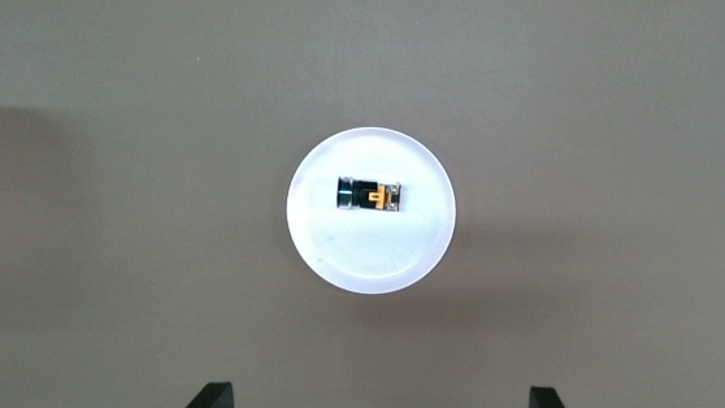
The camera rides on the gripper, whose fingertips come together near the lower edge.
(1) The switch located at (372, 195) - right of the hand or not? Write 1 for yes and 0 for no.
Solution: 0
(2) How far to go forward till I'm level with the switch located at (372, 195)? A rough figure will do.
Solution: 0.40 metres
